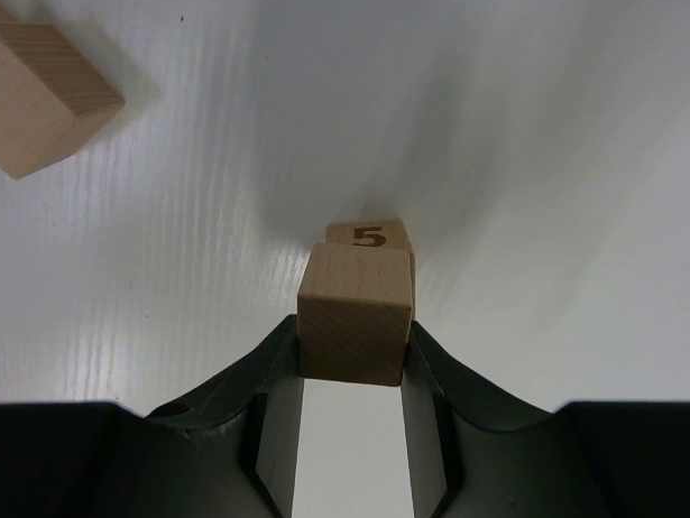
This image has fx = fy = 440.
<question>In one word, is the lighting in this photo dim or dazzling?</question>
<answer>Dim</answer>
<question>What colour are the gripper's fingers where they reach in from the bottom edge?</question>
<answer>The gripper's fingers are black and dark grey.</answer>
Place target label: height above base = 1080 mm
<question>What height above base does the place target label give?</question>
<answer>1080 mm</answer>
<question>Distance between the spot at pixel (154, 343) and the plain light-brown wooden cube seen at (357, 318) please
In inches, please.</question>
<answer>That's roughly 4.5 inches.</answer>
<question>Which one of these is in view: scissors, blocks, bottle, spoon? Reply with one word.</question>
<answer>Blocks</answer>
